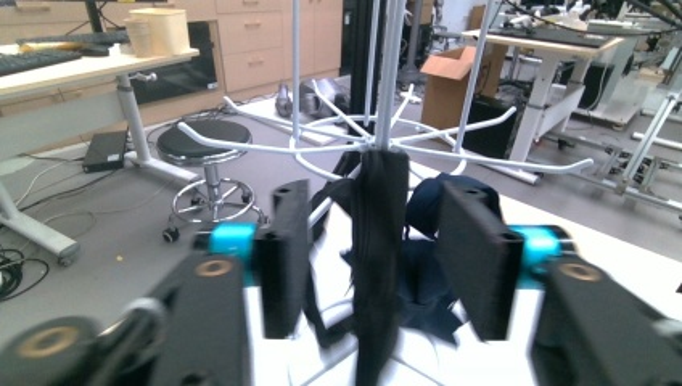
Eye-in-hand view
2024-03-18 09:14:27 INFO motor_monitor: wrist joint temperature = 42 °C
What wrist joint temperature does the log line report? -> The log line reports a wrist joint temperature of 42 °C.
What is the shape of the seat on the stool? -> Round and flat
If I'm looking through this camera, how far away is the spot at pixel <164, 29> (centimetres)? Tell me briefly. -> Somewhere near 123.7 cm.
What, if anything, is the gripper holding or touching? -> Possibly a dark, strap-like item between its jaws
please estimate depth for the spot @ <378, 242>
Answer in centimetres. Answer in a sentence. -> The spot @ <378, 242> sits about 13.5 cm away.
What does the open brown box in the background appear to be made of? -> The box appears to be made of cardboard.
